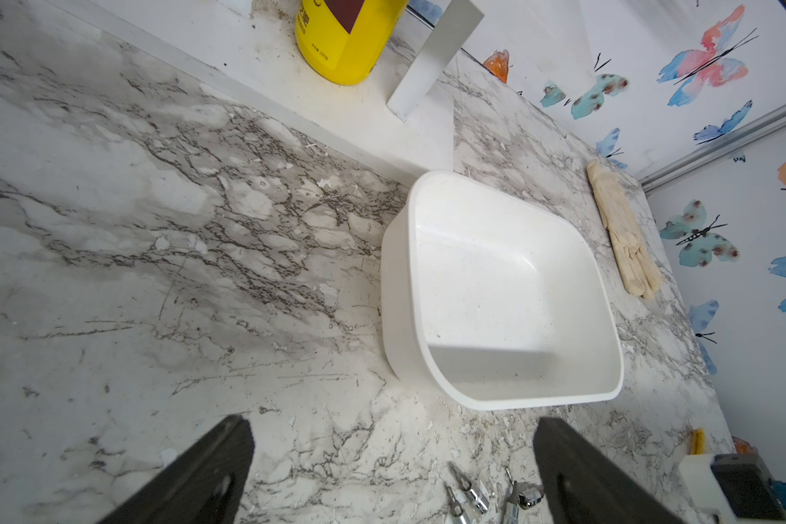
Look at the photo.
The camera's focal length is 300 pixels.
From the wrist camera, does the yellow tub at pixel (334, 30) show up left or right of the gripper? Left
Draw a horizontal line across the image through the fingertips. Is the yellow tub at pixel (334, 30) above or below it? Above
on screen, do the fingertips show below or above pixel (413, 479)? Above
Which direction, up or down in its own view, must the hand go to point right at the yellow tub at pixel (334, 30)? Up
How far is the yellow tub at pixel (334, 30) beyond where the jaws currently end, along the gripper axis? 0.217m
